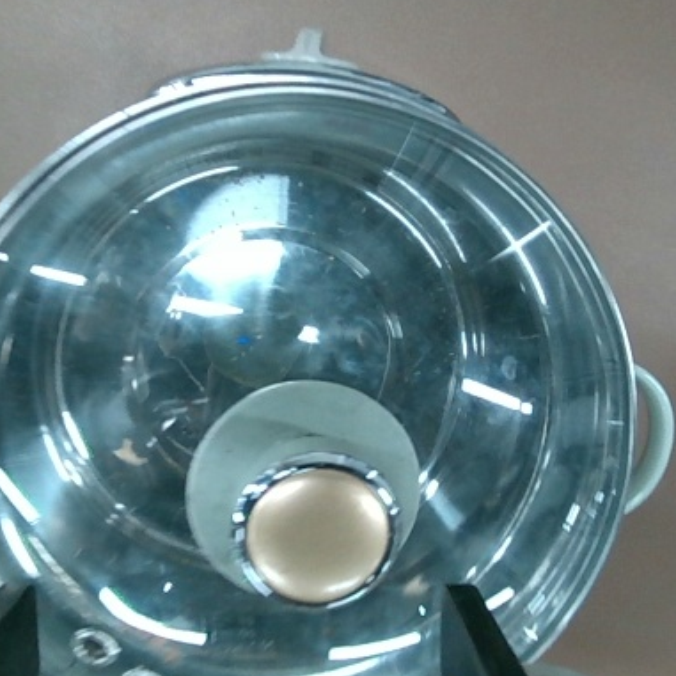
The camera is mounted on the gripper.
required lateral move for the lid: Left.
sensor-to-lid distance: 27.9 cm.
